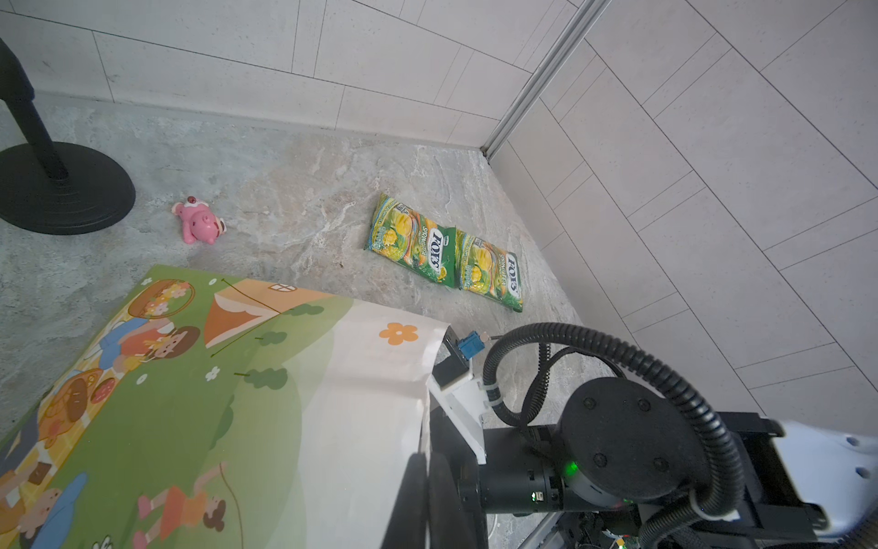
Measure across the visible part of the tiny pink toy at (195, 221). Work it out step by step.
Physical size ≈ 4.4 cm
Edges: (183, 235), (209, 208)
Apparent size = √((209 - 183)² + (235 - 208)²) = 37 px
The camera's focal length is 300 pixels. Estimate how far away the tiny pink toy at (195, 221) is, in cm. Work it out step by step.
Distance = focal length × physical size / apparent size = 300 × 4.4 / 37 = 35.7 cm
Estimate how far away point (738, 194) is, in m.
0.538
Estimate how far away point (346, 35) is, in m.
0.497
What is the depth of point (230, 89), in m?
0.488
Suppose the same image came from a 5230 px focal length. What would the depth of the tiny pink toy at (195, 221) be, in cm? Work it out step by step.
Distance = focal length × physical size / apparent size = 5230 × 4.4 / 37 = 621.9 cm
